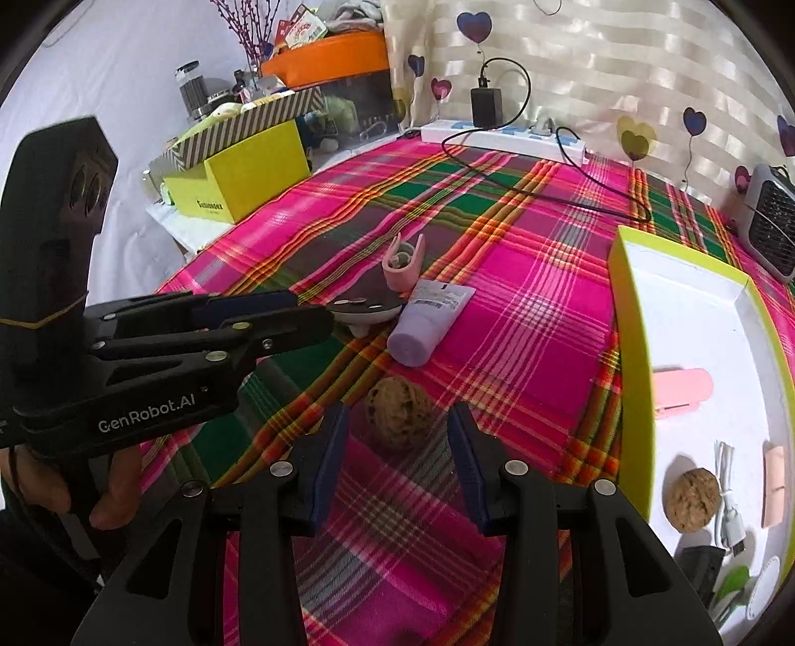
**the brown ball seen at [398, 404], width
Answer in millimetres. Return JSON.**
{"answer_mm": 26}

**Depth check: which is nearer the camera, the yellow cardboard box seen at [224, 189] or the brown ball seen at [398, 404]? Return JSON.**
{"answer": "brown ball"}

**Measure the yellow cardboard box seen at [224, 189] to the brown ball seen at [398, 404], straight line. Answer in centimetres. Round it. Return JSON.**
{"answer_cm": 34}

